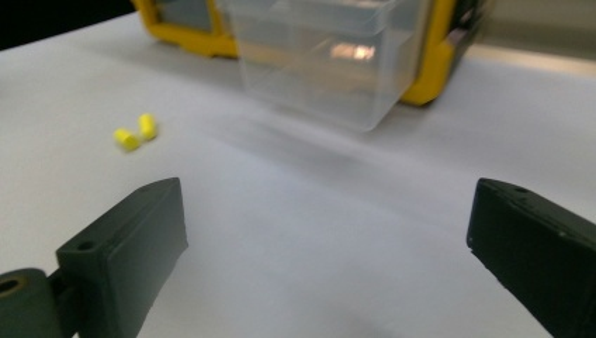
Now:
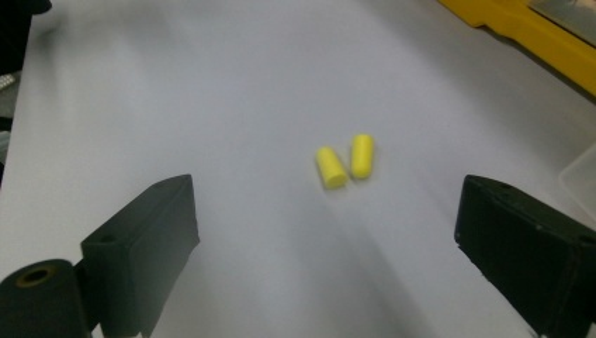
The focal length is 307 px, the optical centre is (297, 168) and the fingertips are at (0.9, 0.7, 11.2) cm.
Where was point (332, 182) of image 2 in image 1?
[128, 142]
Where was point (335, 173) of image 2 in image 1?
[126, 135]
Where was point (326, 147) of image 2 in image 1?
[120, 128]
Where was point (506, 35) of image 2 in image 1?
[228, 55]
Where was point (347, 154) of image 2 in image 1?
[138, 131]
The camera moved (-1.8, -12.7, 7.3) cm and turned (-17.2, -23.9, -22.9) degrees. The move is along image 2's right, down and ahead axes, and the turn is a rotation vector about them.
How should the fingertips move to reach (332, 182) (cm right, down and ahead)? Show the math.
Match in image 1: (128, 142)
Lens distortion: small
Corrected for the turn = (128, 142) rotated by (17.2, 23.9, 22.9) degrees = (300, 15)
Shift in y = 15 - 182 = -167 px
Pixels from centre = 15 - 168 = -153 px
Depth = (focal length * move down - pixels from centre * move ahead) / shift = (307 * (-12.7) - (-153) * 7.3) / (-167) = (-3898.9 - (-1116.9)) / (-167) = -2782 / (-167) = 16.7 cm
Right of the camera = (x - centre x) * depth / focal length = (332 - 297) * 16.7 / 307 = 1.9 cm
Down from the camera = (y - centre y) * depth / focal length = (182 - 168) * 16.7 / 307 = 0.8 cm
From the fingertips = (right, down, depth) - fingertips = (1.9, 0.8, 16.7) - (0.9, 0.7, 11.2) = (1.0, 0.1, 5.5) cm
Is that point where the fingertips would close? no
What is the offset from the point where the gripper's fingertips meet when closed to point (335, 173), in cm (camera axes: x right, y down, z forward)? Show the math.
Match in image 1: (126, 135)
Lens distortion: small
Corrected for the turn = (126, 135) rotated by (17.2, 23.9, 22.9) degrees = (301, 7)
Shift in y = 7 - 173 = -166 px
Pixels from centre = 7 - 168 = -161 px
Depth = (focal length * move down - pixels from centre * move ahead) / shift = (307 * (-12.7) - (-161) * 7.3) / (-166) = (-3898.9 - (-1175.3)) / (-166) = -2723.6 / (-166) = 16.4 cm
Right of the camera = (x - centre x) * depth / focal length = (335 - 297) * 16.4 / 307 = 2.0 cm
Down from the camera = (y - centre y) * depth / focal length = (173 - 168) * 16.4 / 307 = 0.3 cm
From the fingertips = (right, down, depth) - fingertips = (2.0, 0.3, 16.4) - (0.9, 0.7, 11.2) = (1.1, -0.4, 5.2) cm
Is that point where the fingertips would close? no
